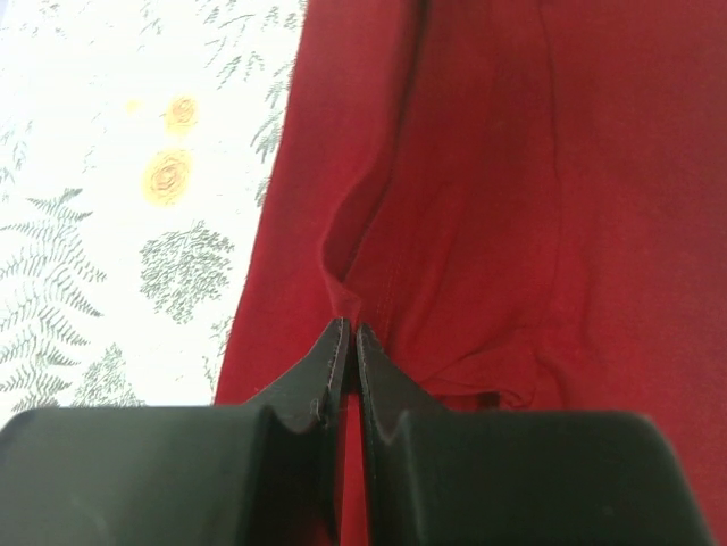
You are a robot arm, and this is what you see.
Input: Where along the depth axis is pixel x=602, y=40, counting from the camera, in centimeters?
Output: around 20.2cm
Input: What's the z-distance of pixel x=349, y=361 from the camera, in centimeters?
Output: around 10.5cm
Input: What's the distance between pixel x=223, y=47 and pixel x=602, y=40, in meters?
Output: around 0.210m
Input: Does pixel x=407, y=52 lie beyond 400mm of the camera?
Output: no
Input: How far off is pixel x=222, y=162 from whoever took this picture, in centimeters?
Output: around 25.8cm
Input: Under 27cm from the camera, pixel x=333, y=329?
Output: yes
